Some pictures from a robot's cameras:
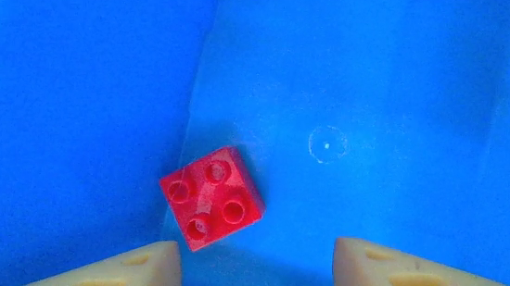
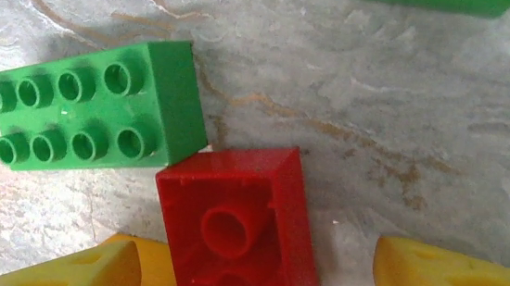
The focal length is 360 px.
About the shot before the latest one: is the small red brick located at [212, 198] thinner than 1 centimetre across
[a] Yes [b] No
b

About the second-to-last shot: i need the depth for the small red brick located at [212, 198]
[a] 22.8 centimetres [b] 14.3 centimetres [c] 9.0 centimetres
b

